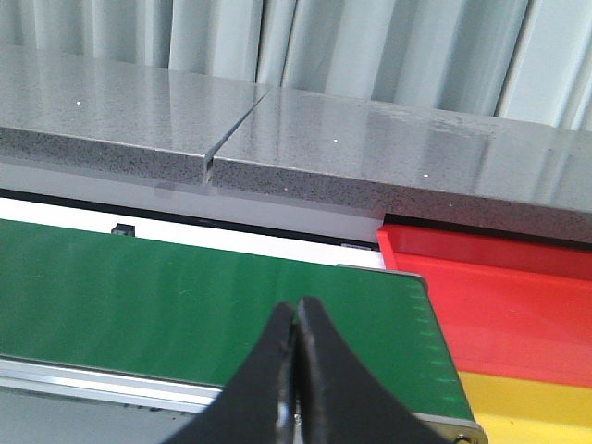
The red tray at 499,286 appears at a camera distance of 533mm.
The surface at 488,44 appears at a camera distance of 1066mm.
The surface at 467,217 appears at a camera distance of 536mm.
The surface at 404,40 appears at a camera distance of 1100mm.
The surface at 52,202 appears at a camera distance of 582mm.
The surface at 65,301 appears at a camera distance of 303mm.
